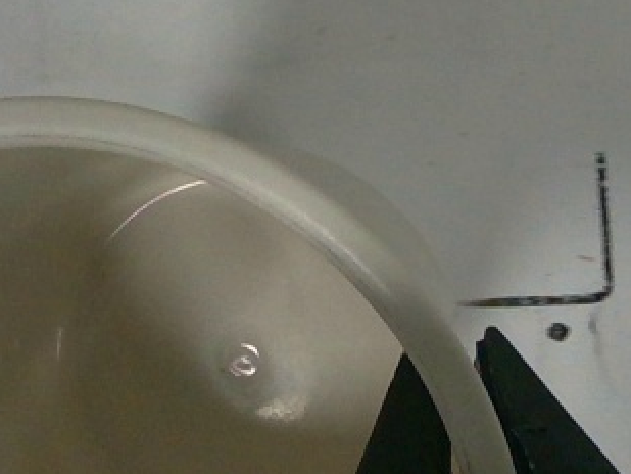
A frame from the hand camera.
- I need the actual distance from the surface at column 113, row 56 to the surface at column 456, row 39, not the on-screen one. (in centimetres)
- 9.3 centimeters
- Checking: how far is the surface at column 558, row 43 from my camera right now (centimetres)?
- 19.7 centimeters
- dist the surface at column 43, row 1 to the surface at column 295, row 299 (centimetres)?
- 12.7 centimeters
- Measure the straight-line distance from the surface at column 558, row 43 to the surface at column 84, row 141. (in centimetres)
- 15.1 centimeters
- What is the depth value of the surface at column 456, row 39 (centimetres)?
- 20.2 centimeters
- Which of the surface at column 43, row 1 and the surface at column 84, row 141 is the camera farther from?
- the surface at column 43, row 1
- Give me the range from the camera to the surface at column 295, row 299. (in centimetres)
- 15.8 centimeters
- closer one? the surface at column 113, row 56 / the surface at column 178, row 285
- the surface at column 178, row 285
